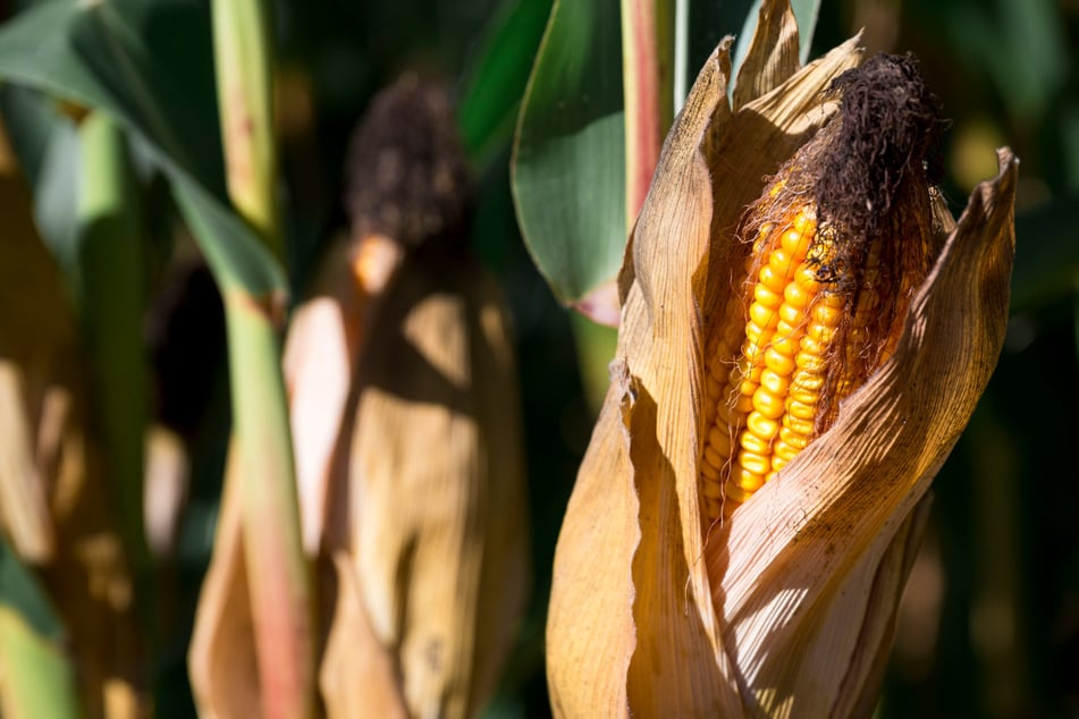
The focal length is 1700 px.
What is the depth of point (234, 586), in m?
0.584
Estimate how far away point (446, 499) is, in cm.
59.9
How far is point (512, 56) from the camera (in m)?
0.616
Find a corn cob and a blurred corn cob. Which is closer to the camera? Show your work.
Corn cob: at (818, 284), depth ≈ 43.6 cm
Blurred corn cob: at (407, 431), depth ≈ 59.9 cm
Compare the depths: 43.6 < 59.9
Answer: corn cob
